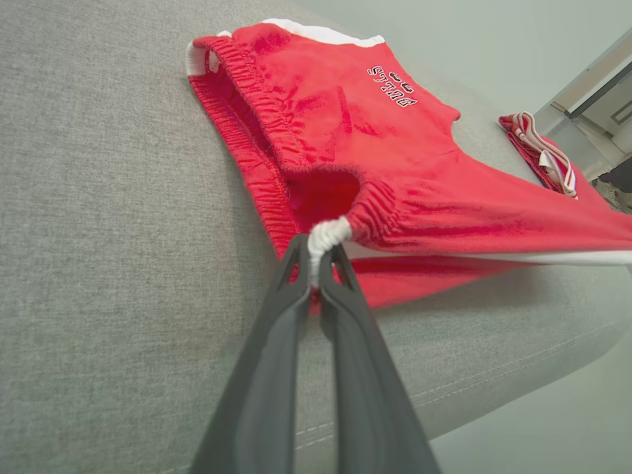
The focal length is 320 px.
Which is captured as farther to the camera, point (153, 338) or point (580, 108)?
point (580, 108)

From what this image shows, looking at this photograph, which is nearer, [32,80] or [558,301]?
[32,80]

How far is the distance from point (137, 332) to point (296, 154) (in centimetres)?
11.2

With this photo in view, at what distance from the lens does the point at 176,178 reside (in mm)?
155

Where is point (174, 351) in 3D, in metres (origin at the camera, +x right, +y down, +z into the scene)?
(-0.056, 0.045, 0.125)

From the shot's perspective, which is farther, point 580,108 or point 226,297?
point 580,108

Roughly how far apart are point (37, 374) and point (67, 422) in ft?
0.061

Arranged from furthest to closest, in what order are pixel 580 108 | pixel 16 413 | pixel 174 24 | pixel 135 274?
1. pixel 580 108
2. pixel 174 24
3. pixel 135 274
4. pixel 16 413

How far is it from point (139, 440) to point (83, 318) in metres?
0.048

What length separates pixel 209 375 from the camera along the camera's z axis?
0.424 feet

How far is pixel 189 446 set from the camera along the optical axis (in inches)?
4.60

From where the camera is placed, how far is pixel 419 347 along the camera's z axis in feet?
0.634

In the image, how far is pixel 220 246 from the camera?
152mm

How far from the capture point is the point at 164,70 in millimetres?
184

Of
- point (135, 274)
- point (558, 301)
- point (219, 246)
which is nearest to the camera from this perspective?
point (135, 274)

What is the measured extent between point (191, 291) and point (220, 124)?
0.099 meters

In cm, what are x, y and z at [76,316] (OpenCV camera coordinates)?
(-8.7, 2.9, 11.2)

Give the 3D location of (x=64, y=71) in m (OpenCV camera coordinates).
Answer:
(-0.126, -0.083, 0.149)

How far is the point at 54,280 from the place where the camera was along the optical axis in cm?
11.2

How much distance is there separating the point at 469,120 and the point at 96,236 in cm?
40.7

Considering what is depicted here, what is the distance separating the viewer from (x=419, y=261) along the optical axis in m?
0.169

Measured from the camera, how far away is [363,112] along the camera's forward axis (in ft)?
0.671

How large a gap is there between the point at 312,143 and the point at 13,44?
0.158 metres
